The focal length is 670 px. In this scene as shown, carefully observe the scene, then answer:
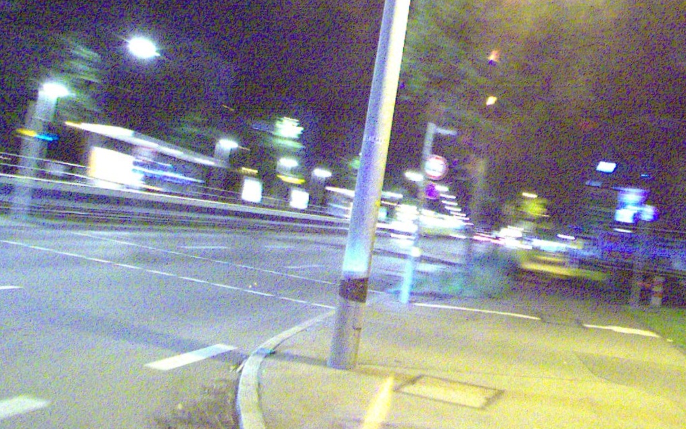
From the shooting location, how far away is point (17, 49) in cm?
4315

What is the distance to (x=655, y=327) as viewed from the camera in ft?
46.2

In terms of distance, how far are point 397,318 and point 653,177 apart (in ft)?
191

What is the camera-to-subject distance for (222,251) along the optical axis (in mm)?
21068

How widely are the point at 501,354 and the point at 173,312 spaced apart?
4.59 metres

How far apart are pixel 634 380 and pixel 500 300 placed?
345 inches

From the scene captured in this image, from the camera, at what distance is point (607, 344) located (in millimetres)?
10666

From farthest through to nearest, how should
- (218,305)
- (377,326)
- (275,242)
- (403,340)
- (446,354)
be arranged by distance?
1. (275,242)
2. (218,305)
3. (377,326)
4. (403,340)
5. (446,354)

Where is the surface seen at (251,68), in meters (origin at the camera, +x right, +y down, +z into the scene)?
(-9.92, -15.66, 76.86)

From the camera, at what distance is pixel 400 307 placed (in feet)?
43.8

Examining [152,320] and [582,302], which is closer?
[152,320]

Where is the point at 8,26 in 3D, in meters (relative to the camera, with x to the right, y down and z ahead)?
(-19.74, -10.76, 43.30)

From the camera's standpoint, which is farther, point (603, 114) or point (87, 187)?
point (87, 187)

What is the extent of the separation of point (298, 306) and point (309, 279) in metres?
4.99

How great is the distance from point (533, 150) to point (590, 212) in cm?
4386

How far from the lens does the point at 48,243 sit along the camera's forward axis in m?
15.7

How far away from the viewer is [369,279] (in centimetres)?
705

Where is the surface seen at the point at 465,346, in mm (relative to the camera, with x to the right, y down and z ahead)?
(1708, 1754, 9066)

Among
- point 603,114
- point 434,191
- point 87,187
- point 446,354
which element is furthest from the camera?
point 87,187

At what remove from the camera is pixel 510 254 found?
35.3 m

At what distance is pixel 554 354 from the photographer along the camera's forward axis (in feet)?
29.6

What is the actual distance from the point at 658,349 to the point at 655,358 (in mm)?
1237
